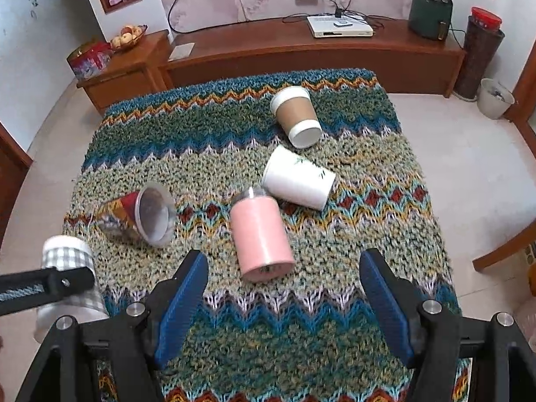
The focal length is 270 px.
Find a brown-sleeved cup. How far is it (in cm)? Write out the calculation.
Position in the image: (291, 105)
Opposite edges: (282, 89), (315, 142)
Size in the image = √((315 − 282)² + (142 − 89)²) = 62 px
Physical size ≈ 10.3 cm
Distance = focal length × physical size ÷ size in the image = 270 × 10.3 ÷ 62 = 44.9 cm
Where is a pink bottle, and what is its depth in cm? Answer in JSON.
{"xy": [264, 253], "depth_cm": 28.4}
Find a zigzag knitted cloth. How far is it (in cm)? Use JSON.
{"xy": [286, 358], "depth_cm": 27.1}
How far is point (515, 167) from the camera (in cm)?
115.9
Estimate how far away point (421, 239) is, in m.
0.338
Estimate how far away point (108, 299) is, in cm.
31.7
